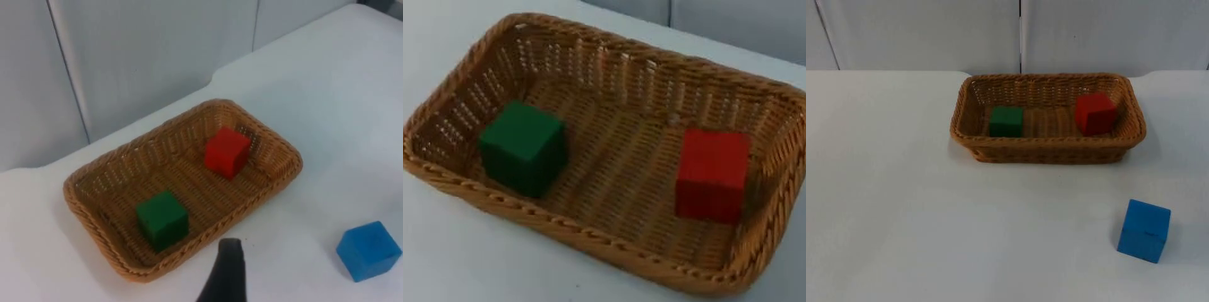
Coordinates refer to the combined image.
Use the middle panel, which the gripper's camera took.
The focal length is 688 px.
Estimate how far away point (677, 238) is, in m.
0.524
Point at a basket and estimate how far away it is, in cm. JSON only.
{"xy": [590, 240], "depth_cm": 46.4}
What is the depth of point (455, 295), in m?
0.516
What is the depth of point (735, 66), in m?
0.649
